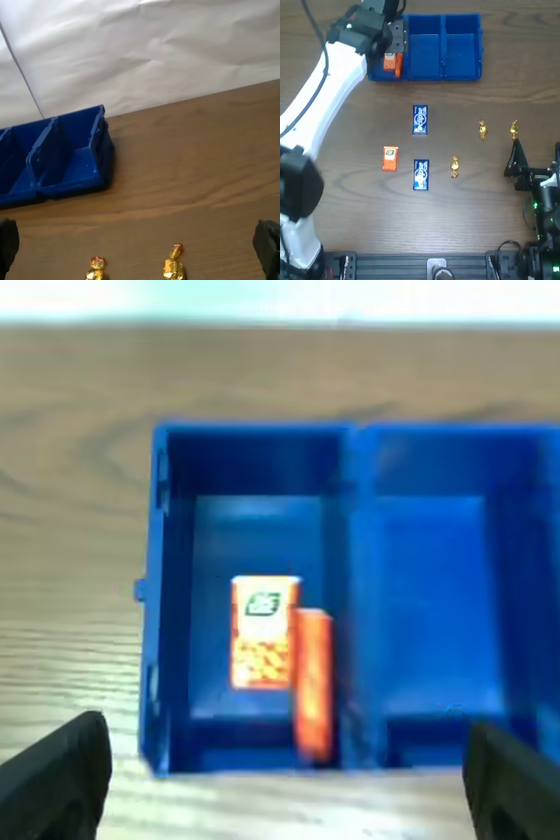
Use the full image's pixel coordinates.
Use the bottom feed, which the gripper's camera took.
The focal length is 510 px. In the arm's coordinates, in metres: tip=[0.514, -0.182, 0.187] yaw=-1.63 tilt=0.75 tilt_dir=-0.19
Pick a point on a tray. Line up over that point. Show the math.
Tray: pixel (444, 451)
Where the gripper would land: (258, 717)
Gap right in the picture: about 0.088 m
Gap up in the picture: about 0.133 m
Picture right, in the arm's axes = (cos(yaw), sin(yaw)) = (cos(-1.63), sin(-1.63)) = (-0.059, -0.998)
Picture up, in the arm's axes = (-sin(yaw), cos(yaw)) = (0.998, -0.059)
Move = gap right * picture right + gap up * picture up = 0.088 * (-0.059, -0.998) + 0.133 * (0.998, -0.059) = (0.128, -0.096) m
Goal = tip + move = (0.514, -0.182) + (0.128, -0.096) = (0.642, -0.278) m
Length of the move = sqrt(0.128^2 + (-0.096)^2) = 0.160 m
Lined up to begin with (within 0.02 m)? 0.160 >= 0.02, so no
